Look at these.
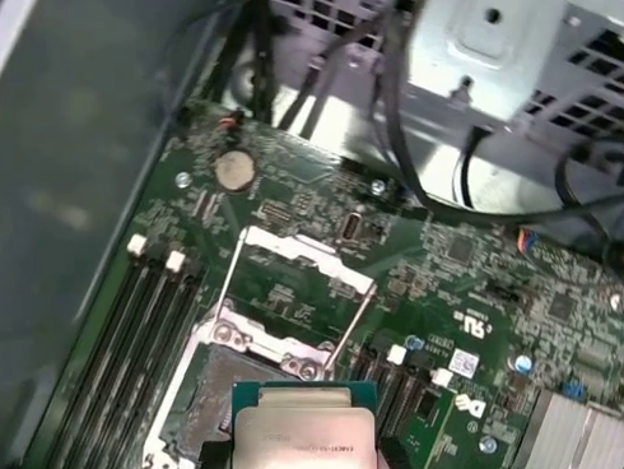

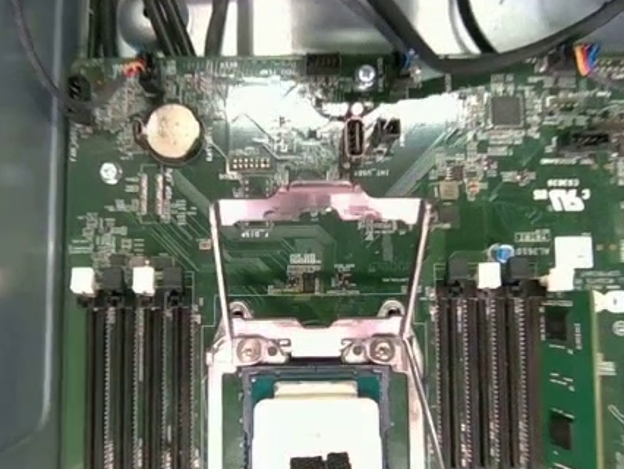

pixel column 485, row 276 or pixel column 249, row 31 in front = Pixel column 485, row 276
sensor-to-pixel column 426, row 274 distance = 211 mm
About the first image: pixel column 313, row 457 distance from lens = 147 mm
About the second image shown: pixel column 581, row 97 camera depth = 221 mm
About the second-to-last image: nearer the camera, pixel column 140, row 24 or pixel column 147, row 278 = Pixel column 140, row 24
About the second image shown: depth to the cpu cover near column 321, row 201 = 211 mm
